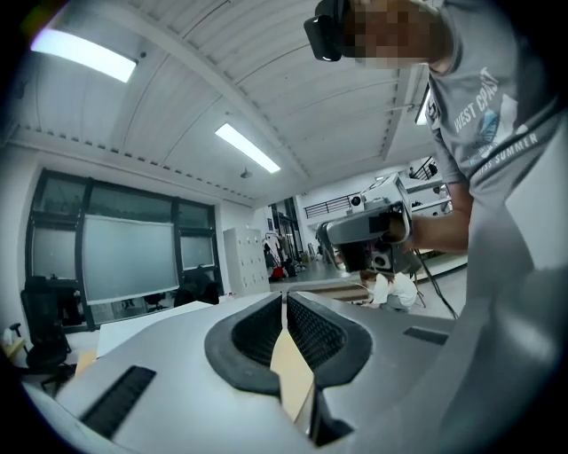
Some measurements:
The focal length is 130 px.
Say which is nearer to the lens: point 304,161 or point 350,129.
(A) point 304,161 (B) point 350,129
B
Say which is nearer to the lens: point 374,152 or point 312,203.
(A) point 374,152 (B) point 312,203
A
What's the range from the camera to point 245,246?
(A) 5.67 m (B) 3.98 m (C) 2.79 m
C
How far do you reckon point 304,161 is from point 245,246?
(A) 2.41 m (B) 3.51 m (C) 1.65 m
A
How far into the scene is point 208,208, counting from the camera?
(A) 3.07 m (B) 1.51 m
A
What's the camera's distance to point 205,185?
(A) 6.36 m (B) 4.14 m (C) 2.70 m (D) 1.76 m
C
